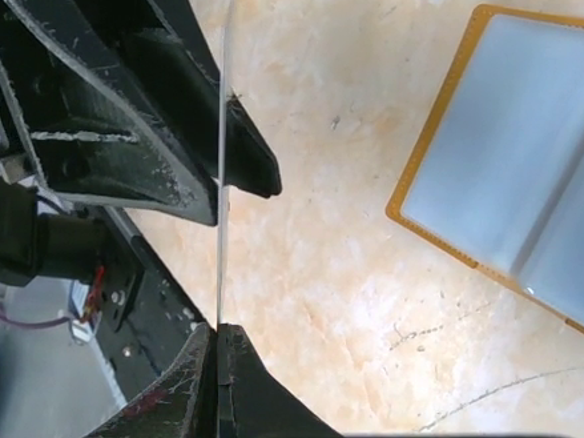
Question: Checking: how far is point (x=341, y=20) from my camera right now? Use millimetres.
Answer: 350 mm

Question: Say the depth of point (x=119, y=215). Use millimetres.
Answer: 559 mm

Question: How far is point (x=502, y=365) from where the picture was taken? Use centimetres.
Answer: 24 cm

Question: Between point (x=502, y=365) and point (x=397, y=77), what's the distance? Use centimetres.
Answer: 15 cm

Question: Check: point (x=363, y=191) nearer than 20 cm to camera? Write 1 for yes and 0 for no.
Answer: 0

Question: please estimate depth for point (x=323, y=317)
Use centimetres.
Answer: 32 cm

